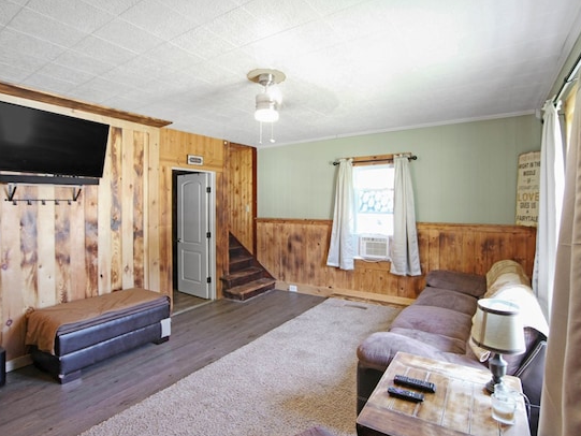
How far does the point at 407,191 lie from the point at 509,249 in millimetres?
1395

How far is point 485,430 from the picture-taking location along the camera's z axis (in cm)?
126

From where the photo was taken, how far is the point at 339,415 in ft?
7.22

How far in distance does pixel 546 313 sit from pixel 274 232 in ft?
13.3

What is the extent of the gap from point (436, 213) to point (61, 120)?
14.4 ft

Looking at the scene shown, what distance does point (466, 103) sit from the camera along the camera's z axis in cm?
335

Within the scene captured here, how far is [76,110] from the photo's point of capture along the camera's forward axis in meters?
3.35

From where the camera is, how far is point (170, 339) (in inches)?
140

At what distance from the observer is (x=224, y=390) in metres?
2.52

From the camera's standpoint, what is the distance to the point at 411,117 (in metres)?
3.92

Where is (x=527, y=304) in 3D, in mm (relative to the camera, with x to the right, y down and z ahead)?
(1561, 568, 2048)

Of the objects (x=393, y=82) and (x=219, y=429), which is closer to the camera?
(x=219, y=429)

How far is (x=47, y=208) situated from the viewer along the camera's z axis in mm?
3219

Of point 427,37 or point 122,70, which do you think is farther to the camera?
point 122,70

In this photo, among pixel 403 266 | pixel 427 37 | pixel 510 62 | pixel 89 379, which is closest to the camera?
pixel 427 37

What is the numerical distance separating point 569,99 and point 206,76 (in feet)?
9.07

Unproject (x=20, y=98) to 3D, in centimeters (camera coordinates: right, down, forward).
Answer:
(-246, -109, 297)

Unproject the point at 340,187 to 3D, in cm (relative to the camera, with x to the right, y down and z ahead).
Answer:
(79, -47, 491)

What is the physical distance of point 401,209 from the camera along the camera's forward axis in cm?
437

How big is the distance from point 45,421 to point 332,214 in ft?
13.3

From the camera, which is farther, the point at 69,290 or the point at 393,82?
the point at 69,290

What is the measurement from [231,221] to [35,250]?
3.28 m

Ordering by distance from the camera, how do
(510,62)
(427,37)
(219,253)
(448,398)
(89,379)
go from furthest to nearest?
(219,253) > (89,379) > (510,62) > (427,37) > (448,398)
